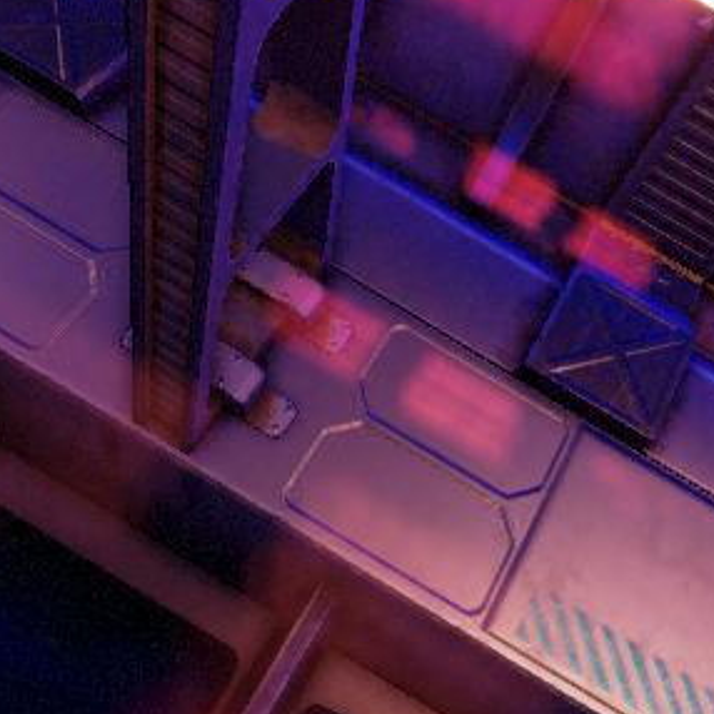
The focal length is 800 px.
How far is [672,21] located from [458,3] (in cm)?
67

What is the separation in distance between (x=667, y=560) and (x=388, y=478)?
786 mm

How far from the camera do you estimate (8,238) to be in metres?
2.28

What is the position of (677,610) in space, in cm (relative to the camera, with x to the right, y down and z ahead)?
(85, 66, 206)

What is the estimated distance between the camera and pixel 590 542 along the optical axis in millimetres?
2107

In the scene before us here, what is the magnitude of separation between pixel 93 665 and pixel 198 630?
0.32 m

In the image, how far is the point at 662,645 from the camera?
203 cm

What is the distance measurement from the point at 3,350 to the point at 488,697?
1533 millimetres

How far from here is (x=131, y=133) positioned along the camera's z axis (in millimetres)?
1286

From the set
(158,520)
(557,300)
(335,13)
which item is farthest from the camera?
(158,520)

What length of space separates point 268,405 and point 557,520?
82cm

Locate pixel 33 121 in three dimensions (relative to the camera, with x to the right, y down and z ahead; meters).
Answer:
(-0.89, -0.68, 2.41)

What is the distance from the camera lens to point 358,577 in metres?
2.07

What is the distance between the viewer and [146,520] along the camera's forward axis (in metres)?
2.48

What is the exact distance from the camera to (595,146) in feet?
8.08

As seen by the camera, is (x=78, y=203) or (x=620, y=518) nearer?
(x=620, y=518)

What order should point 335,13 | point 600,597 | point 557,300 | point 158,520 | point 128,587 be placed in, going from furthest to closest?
point 128,587 > point 158,520 > point 557,300 > point 600,597 > point 335,13

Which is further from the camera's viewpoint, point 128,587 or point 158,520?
point 128,587

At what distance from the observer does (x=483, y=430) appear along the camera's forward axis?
7.19 ft

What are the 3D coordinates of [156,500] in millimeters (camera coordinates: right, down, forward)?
(-519, 376, 2345)

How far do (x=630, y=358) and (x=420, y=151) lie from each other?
40.4 inches

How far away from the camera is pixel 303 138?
1.65 metres
